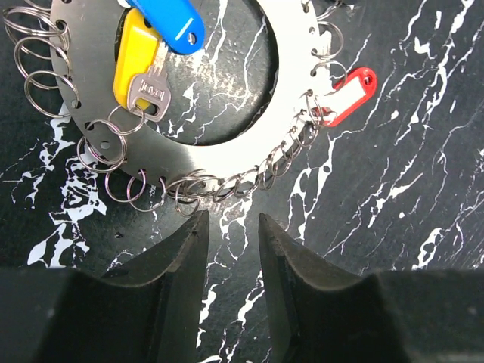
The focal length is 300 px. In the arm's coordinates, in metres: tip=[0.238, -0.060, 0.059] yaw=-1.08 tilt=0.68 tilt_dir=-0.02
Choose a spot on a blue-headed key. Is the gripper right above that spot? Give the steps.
Blue-headed key: at (175, 19)
Going straight down, the gripper lands at: (213, 198)
Offset right in the picture ~ -0.019 m
Offset up in the picture ~ 0.095 m
Picture right, in the arm's axes = (cos(yaw), sin(yaw)) = (cos(-1.08), sin(-1.08)) = (0.471, -0.882)
Picture up, in the arm's axes = (-sin(yaw), cos(yaw)) = (0.882, 0.471)
Move = offset right * picture right + offset up * picture up = -0.019 * (0.471, -0.882) + 0.095 * (0.882, 0.471) = (0.075, 0.062) m
Target = tip + move = (0.238, -0.060) + (0.075, 0.062) = (0.313, 0.002) m
Length of the move = sqrt(0.075**2 + 0.062**2) = 0.097 m
Lined up (within 0.02 m)? 0.097 >= 0.02, so no
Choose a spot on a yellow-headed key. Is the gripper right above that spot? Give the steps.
Yellow-headed key: at (140, 39)
Going straight down, the gripper lands at: (213, 198)
Offset right in the picture ~ -0.036 m
Offset up in the picture ~ 0.085 m
Picture right, in the arm's axes = (cos(yaw), sin(yaw)) = (cos(-1.08), sin(-1.08)) = (0.471, -0.882)
Picture up, in the arm's axes = (-sin(yaw), cos(yaw)) = (0.882, 0.471)
Move = offset right * picture right + offset up * picture up = -0.036 * (0.471, -0.882) + 0.085 * (0.882, 0.471) = (0.058, 0.072) m
Target = tip + move = (0.238, -0.060) + (0.058, 0.072) = (0.296, 0.012) m
Length of the move = sqrt(0.058**2 + 0.072**2) = 0.092 m
Lined up (within 0.02 m)? 0.092 >= 0.02, so no
